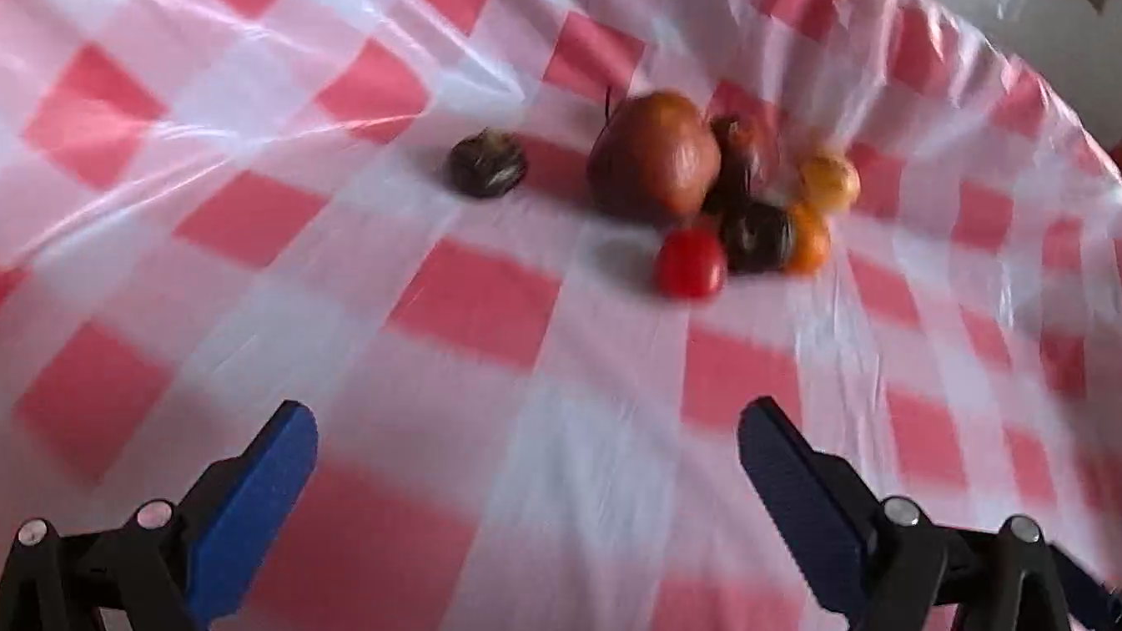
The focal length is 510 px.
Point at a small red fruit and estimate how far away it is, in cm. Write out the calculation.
Pixel: (689, 262)
Opposite edges: (690, 227), (690, 299)
Span in the image = 299 - 227 = 72 px
Real span ≈ 3.1 cm
Distance = focal length × real span / span in the image = 510 × 3.1 / 72 = 22.0 cm
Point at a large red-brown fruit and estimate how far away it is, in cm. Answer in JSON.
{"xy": [655, 156], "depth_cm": 21.9}
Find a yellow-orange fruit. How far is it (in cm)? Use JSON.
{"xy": [829, 180], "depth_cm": 29.0}
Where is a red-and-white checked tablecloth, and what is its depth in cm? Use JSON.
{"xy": [214, 63], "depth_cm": 19.6}
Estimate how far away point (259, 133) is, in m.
0.234
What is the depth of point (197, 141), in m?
0.209
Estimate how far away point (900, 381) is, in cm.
20.8
